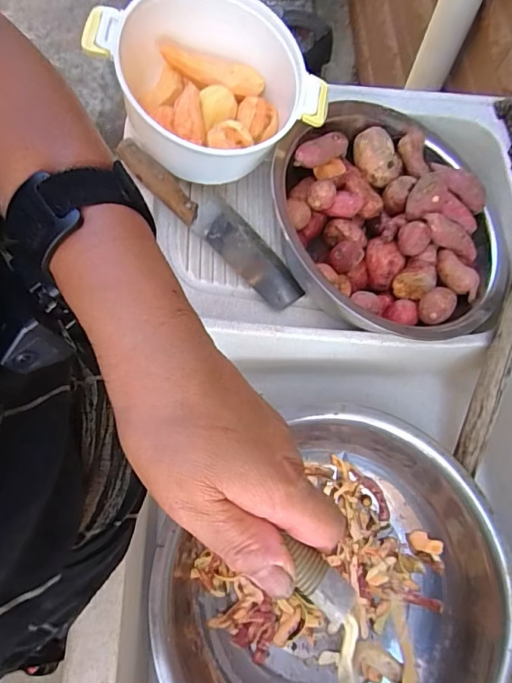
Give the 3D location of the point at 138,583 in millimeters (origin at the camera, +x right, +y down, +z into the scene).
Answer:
(-129, 267, 510)

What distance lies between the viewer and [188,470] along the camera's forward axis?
0.174 metres

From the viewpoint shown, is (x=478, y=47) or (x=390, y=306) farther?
(x=478, y=47)

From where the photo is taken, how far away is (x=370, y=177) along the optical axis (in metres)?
0.650

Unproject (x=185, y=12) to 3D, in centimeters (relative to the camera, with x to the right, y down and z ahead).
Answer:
(-8.7, -40.7, 57.1)

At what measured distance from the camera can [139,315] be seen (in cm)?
18.6

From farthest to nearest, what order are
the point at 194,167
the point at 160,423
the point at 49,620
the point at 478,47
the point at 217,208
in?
1. the point at 478,47
2. the point at 217,208
3. the point at 194,167
4. the point at 49,620
5. the point at 160,423

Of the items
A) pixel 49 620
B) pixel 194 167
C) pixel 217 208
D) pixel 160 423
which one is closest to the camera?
pixel 160 423

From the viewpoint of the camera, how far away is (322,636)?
0.597 m

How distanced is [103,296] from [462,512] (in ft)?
1.858

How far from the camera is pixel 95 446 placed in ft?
0.935

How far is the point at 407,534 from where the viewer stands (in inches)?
25.26

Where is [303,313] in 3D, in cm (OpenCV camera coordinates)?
(6.3, -3.7, 61.7)

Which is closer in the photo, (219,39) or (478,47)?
(219,39)

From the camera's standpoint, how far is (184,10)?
56.8 cm

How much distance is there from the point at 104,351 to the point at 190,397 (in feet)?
0.134

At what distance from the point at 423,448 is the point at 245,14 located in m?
0.572

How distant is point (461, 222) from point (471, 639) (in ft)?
1.733

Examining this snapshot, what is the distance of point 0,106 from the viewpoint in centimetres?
20.8

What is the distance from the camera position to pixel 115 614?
40.7 cm

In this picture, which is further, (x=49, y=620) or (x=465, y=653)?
(x=465, y=653)

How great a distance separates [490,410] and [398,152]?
0.373 m

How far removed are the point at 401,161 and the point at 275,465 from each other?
1.956 feet
